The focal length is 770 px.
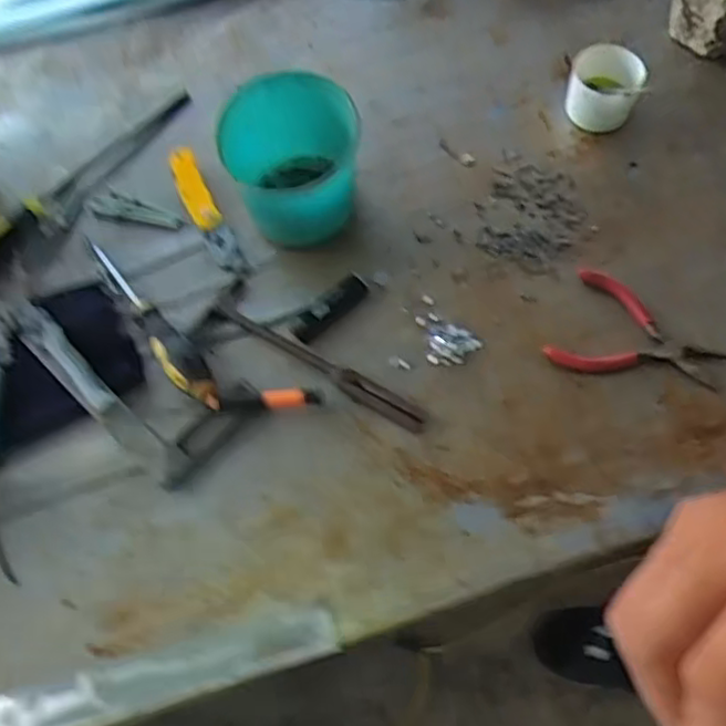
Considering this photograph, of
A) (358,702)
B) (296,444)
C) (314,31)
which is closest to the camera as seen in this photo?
(296,444)

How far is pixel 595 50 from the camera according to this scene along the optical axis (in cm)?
75.9

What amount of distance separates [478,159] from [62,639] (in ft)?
1.87

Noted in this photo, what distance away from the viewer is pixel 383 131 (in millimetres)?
776

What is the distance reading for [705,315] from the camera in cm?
67.9

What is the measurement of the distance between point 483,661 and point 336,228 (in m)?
0.86

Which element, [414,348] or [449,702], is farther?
[449,702]

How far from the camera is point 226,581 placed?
23.82 inches

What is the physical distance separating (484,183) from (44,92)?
47.4 centimetres

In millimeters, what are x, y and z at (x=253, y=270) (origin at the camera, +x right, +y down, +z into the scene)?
(-104, -88, 730)

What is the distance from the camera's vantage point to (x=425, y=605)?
0.60 metres

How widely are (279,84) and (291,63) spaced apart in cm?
23.6

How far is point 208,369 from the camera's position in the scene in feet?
2.19

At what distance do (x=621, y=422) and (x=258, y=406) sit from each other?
1.002 ft

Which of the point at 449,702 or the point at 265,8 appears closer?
the point at 265,8

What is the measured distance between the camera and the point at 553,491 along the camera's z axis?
24.54 inches

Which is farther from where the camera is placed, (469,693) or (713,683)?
(469,693)

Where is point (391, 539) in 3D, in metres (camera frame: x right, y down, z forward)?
(0.023, 0.142, 0.618)

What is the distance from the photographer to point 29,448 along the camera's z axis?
2.151 feet

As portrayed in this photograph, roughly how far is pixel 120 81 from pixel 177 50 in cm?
7.2

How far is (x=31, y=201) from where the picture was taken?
0.74 metres

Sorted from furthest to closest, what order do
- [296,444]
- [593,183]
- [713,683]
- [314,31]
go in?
[314,31] → [593,183] → [296,444] → [713,683]

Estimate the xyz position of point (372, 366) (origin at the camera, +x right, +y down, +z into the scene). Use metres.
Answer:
(0.008, 0.003, 0.674)
